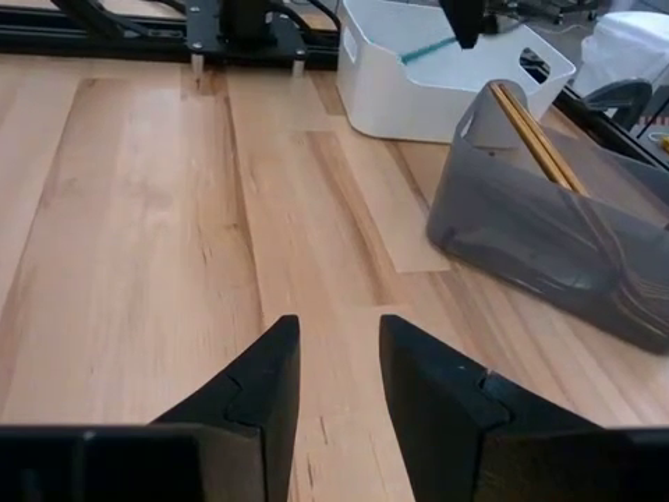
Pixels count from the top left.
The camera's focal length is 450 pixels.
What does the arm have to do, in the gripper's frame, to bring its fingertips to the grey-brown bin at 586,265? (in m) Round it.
0.16 m to the right, then 0.04 m down, then 0.15 m forward.
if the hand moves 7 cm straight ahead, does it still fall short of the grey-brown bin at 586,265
Yes.
